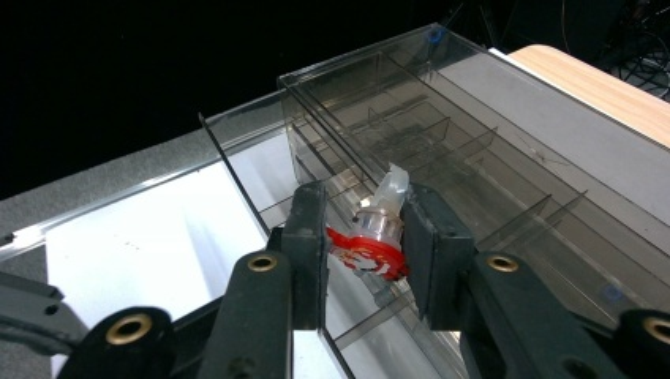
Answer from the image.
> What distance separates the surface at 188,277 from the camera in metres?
0.247
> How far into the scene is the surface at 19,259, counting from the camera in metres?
1.025
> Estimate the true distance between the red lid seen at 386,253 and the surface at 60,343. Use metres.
0.096
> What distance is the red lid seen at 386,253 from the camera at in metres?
0.089
